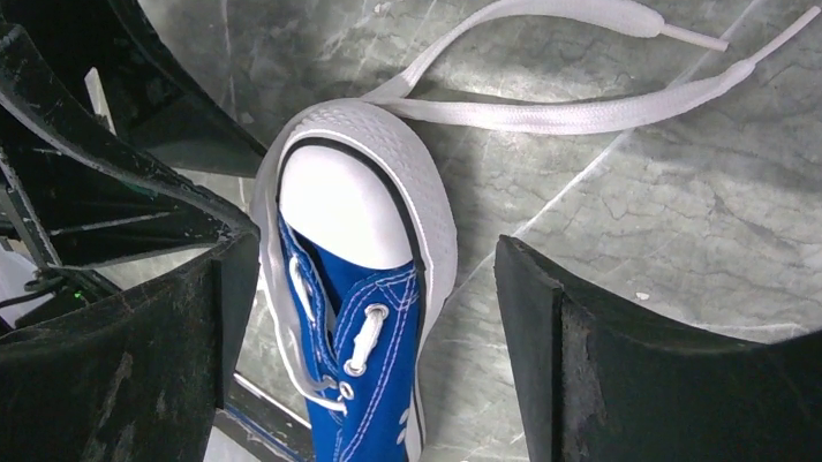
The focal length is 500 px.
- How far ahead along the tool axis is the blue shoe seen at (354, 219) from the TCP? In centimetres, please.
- about 3.0 centimetres
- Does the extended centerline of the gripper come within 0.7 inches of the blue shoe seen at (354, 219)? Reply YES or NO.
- NO
